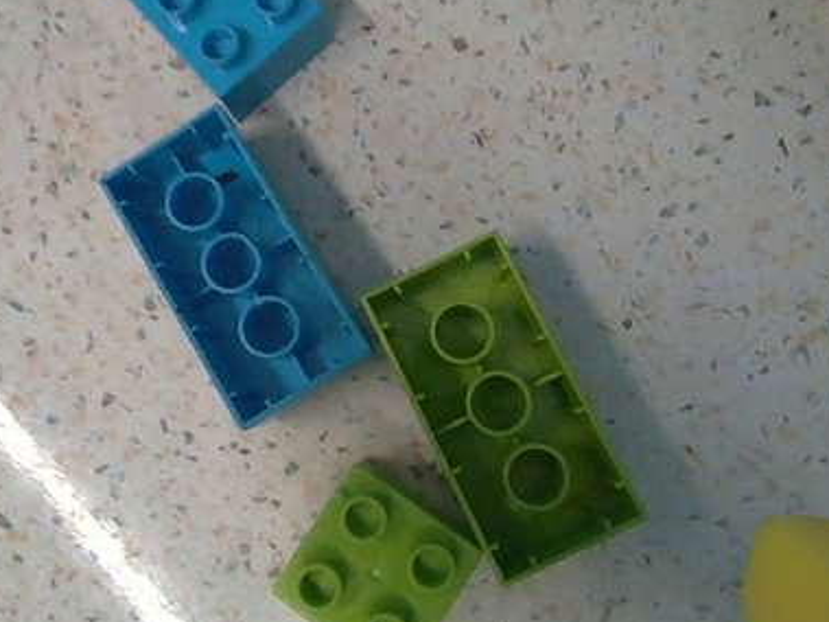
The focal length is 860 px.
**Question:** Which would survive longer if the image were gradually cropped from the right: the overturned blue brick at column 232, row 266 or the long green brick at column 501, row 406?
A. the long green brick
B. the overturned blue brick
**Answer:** B

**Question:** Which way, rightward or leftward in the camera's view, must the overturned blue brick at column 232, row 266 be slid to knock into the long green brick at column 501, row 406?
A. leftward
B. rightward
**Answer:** B

